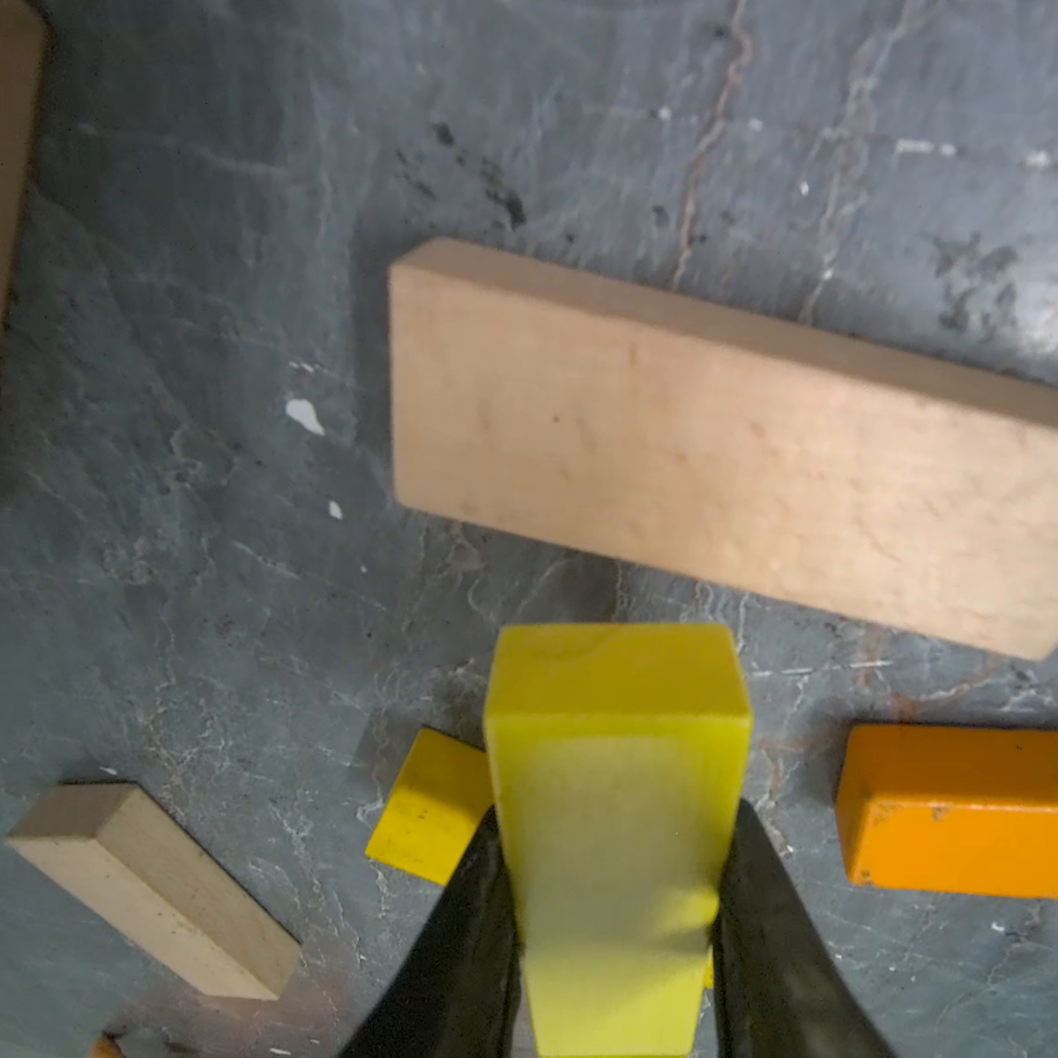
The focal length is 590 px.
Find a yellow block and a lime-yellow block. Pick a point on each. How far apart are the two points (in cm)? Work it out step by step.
Yellow block: at (618, 711), depth ≈ 6.4 cm
Lime-yellow block: at (442, 791), depth ≈ 11.8 cm
Gap across the image ≈ 4.8 cm
Depth gap = 11.8 - 6.4 = 5.4 cm
Distance = sqrt(gap across the image^2 + depth gap^2) = sqrt(4.8^2 + 5.4^2) = 7.2 cm
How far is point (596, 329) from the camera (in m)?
0.061
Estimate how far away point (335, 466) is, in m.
0.092
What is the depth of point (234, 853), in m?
0.169
